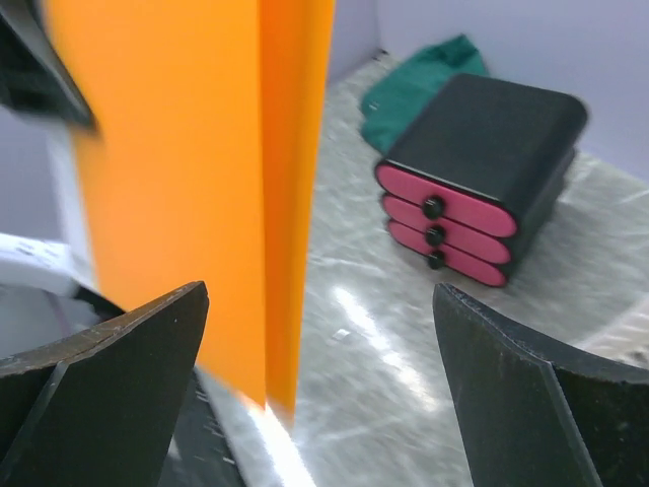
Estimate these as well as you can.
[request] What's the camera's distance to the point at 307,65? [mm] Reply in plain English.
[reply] The estimated depth of the point at 307,65 from the camera is 161 mm.
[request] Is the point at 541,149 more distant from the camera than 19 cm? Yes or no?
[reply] yes
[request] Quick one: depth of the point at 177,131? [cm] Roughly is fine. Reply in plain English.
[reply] The camera is separated from the point at 177,131 by 21 cm.
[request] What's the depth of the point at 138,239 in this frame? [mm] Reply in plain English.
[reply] The distance from the camera to the point at 138,239 is 275 mm.
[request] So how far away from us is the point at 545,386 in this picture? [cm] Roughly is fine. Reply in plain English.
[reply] The point at 545,386 sits 7 cm from the camera.
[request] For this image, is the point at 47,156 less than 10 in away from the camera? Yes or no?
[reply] no
